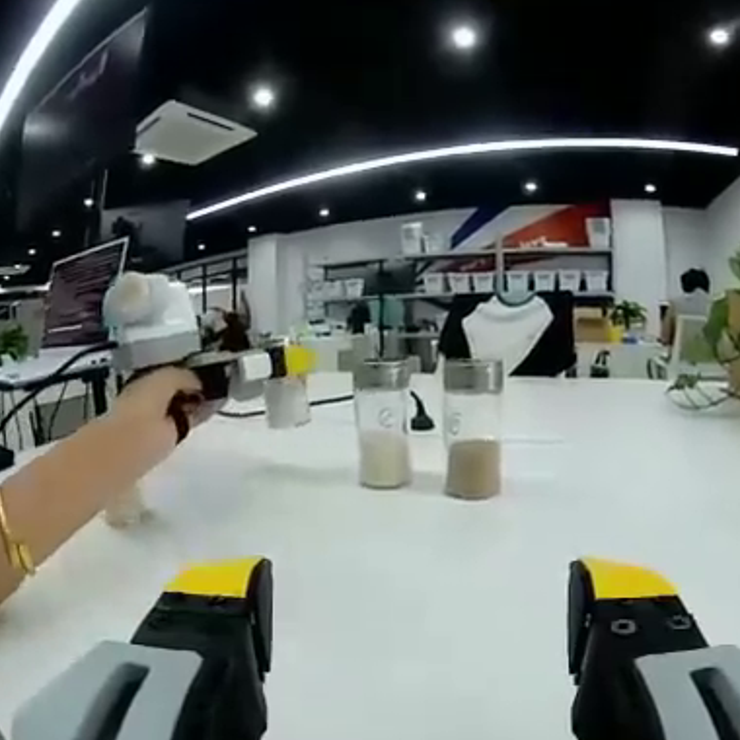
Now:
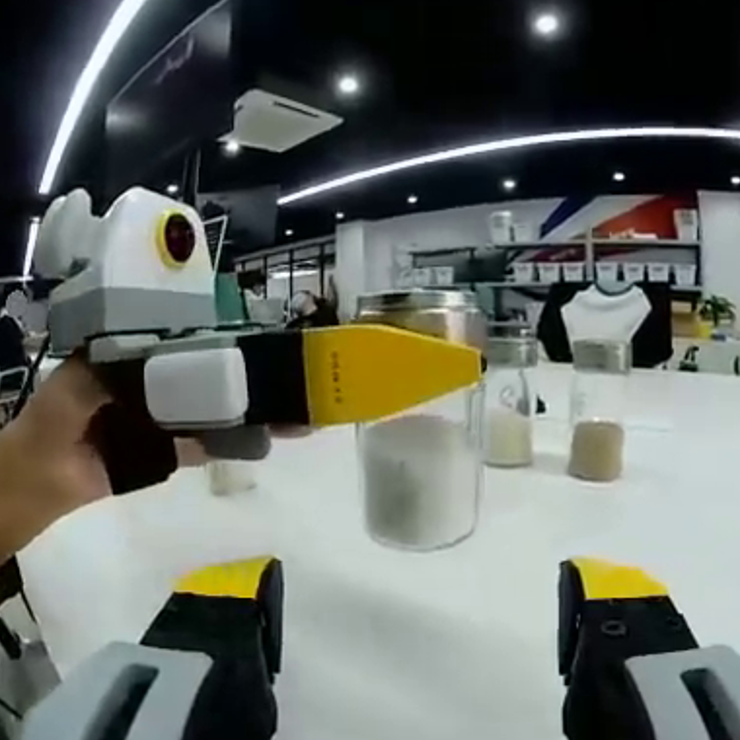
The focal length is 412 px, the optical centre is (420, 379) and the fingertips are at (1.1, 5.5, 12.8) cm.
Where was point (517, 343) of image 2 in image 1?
[387, 366]
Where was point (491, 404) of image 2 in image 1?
[368, 426]
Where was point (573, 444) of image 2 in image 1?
[449, 464]
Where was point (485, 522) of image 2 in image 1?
[363, 544]
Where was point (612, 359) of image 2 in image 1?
[481, 379]
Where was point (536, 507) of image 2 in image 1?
[414, 526]
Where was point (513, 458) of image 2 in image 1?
[389, 479]
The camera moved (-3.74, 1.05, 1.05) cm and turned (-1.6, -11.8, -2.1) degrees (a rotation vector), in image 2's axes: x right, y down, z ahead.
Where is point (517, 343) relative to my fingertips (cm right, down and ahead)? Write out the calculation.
Match in image 1: (387, 366)
Lens distortion: small
Without the rotation = (387, 366) rotated by (1.6, 11.8, 2.1) degrees = (473, 355)
Parallax in x = 473 - 517 = -44 px
Pixels from centre = 473 - 420 = 53 px
Depth = (focal length * move right - pixels from centre * move ahead) / parallax = (412 * (-3.74) - 53 * 1.05) / (-44) = (-1540.88 - 55.65) / (-44) = -1596.53 / (-44) = 36.3 cm
Right of the camera = (x - centre x) * depth / focal length = (517 - 420) * 36.3 / 412 = 8.5 cm
Down from the camera = (y - centre y) * depth / focal length = (343 - 379) * 36.3 / 412 = -3.2 cm
From the fingertips = (right, down, depth) - fingertips = (8.5, -3.2, 36.3) - (1.1, 5.5, 12.8) = (7.4, -8.7, 23.5) cm
Between the fingers? no
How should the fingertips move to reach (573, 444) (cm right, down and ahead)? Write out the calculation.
Match in image 1: (449, 464)
Lens distortion: too large to triangulate
Estimated depth: about 35.2 cm
Right of the camera: about 13.8 cm
Down from the camera: about 5.9 cm
From the fingertips = (right, down, depth) - fingertips = (13.8, 5.9, 35.2) - (1.1, 5.5, 12.8) = (12.7, 0.4, 22.4) cm
Between the fingers? no
